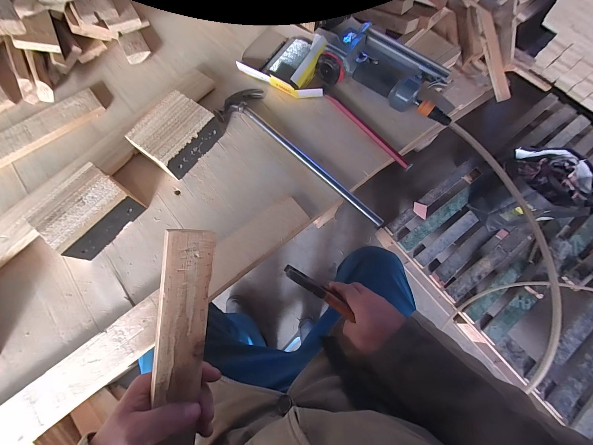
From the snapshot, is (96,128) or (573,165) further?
(573,165)

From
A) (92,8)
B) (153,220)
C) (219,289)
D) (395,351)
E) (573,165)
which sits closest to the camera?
(395,351)

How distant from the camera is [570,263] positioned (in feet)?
2.866

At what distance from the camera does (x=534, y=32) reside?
1.195 m

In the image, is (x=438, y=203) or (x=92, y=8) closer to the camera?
(x=92, y=8)

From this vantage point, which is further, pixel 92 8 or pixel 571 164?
pixel 571 164

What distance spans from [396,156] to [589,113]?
122.8 cm

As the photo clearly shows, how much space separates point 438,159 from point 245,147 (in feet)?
3.389

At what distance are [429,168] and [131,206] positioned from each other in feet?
3.788

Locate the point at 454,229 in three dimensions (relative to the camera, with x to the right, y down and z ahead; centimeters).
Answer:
(58.8, 2.5, 94.9)

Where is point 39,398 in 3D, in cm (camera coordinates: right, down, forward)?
(-33.9, 23.3, 33.6)

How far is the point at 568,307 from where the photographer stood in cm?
84.4

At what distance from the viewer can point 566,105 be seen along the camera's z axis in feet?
3.516

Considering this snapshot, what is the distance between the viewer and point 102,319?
0.380m

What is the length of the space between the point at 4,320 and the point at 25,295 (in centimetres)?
4.1

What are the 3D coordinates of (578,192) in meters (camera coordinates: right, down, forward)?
(0.876, -0.095, 0.791)

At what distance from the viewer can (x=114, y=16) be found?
0.484 metres

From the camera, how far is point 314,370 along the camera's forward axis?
388 mm

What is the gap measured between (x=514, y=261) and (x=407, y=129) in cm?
77.3

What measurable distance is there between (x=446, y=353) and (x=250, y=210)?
1.129 feet

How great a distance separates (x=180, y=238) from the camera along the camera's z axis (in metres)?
0.260

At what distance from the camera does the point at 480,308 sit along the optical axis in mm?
857

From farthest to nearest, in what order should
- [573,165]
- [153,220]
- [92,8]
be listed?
1. [573,165]
2. [92,8]
3. [153,220]
